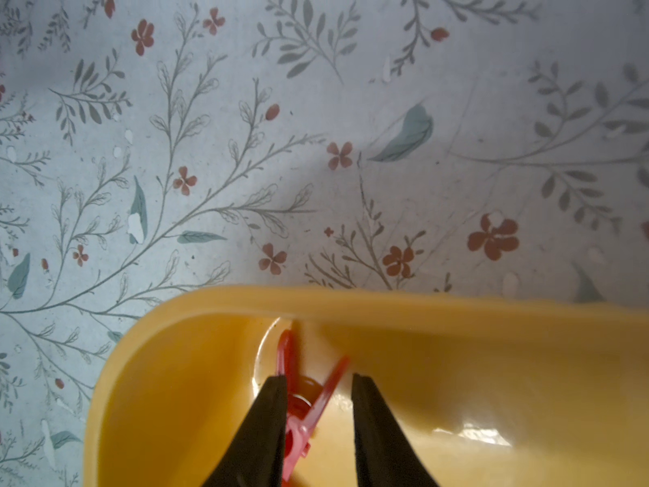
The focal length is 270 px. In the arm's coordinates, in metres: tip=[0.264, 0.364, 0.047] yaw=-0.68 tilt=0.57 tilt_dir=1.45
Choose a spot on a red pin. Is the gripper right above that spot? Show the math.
Red pin: pixel (303, 425)
Going straight down, the gripper lands at: (337, 363)
Gap right in the image ~ -0.013 m
Gap up in the image ~ -0.023 m
Image right, in the arm's axes = (cos(yaw), sin(yaw)) = (cos(-0.68), sin(-0.68)) = (0.778, -0.629)
Image up, in the arm's axes = (-sin(yaw), cos(yaw)) = (0.629, 0.778)
Move = gap right * image right + gap up * image up = -0.013 * (0.778, -0.629) + (-0.023) * (0.629, 0.778) = (-0.025, -0.010) m
New position = tip + move = (0.264, 0.364) + (-0.025, -0.010) = (0.239, 0.354) m
Length of the move = sqrt((-0.025)**2 + (-0.010)**2) = 0.027 m
Lined up (within 0.02 m)? 0.027 >= 0.02, so no
